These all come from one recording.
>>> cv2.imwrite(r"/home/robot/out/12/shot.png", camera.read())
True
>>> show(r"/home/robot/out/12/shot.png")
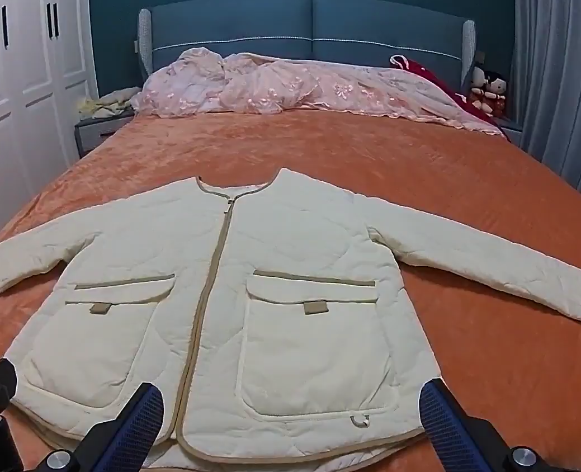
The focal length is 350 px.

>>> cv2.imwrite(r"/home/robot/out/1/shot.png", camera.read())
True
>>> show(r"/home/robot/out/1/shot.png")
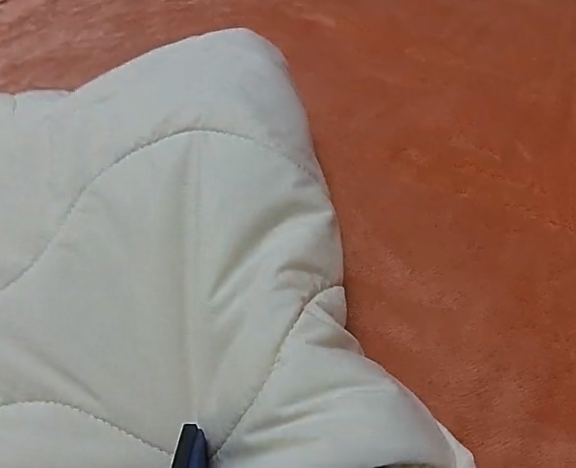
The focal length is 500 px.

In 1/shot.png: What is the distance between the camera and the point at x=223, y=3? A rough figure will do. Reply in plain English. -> The point at x=223, y=3 is at a depth of 0.5 meters.
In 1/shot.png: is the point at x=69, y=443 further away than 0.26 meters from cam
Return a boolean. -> false
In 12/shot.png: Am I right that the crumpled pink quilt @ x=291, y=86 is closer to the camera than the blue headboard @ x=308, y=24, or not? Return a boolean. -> true
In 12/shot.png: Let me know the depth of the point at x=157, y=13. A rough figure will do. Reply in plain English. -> The point at x=157, y=13 appears at a camera distance of 1.6 meters.
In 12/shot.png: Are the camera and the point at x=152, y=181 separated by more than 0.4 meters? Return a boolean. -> true
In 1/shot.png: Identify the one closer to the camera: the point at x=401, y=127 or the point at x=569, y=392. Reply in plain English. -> Between the point at x=401, y=127 and the point at x=569, y=392, the one more in the foreground is the point at x=569, y=392.
